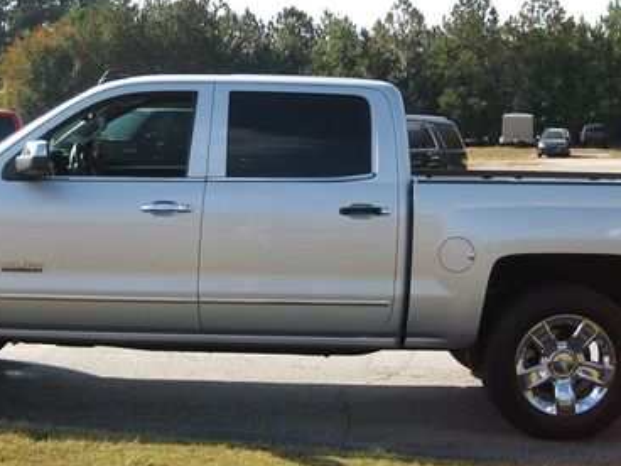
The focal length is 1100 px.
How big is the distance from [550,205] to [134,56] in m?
62.3

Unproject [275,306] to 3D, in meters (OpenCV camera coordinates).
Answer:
(-0.19, 0.40, 6.08)

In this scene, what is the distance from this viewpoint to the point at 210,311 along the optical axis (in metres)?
6.11

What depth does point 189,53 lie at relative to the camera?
220ft

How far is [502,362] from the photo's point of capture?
6.17 metres

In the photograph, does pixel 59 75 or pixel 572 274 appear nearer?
pixel 572 274

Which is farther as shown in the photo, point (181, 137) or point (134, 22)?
point (134, 22)

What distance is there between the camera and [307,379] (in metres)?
7.84

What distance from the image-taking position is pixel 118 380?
761cm

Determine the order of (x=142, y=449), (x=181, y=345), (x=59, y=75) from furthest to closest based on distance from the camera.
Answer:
(x=59, y=75)
(x=181, y=345)
(x=142, y=449)

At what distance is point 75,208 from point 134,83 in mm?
836

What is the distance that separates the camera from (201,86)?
6.33 metres

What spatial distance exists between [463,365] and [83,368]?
9.02 feet

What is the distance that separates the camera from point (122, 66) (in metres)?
65.3

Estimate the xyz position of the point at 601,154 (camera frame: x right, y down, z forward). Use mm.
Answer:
(18343, -4968, 70394)

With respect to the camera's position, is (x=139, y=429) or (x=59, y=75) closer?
(x=139, y=429)

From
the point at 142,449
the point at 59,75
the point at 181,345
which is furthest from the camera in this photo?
the point at 59,75

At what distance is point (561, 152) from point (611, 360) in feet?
199

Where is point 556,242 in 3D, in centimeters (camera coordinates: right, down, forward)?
(134, 5, 609)

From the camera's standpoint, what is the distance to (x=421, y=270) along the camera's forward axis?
6.09m

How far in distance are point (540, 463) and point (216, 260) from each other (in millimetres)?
2008

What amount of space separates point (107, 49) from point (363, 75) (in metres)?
20.5

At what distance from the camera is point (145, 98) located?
634cm
